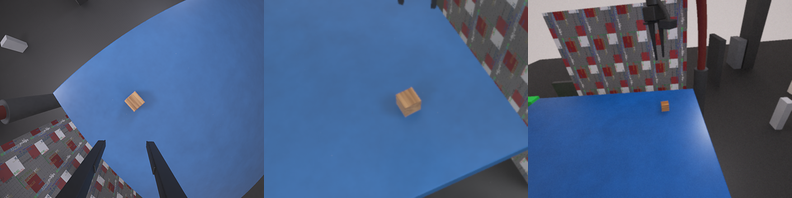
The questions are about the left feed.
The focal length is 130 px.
Project the fingertip-to-cube vector onto the approach axis: how long is it?
1) 7.5 in 2) 3.5 in
1
In this wrist-cam shot, is the cube right of the fingers?
1) Yes 2) No
1
What's the vertical misalignment between the gripper heading and the cube, seen in the wrist cam? I need it in inches.
up by 0.3 in
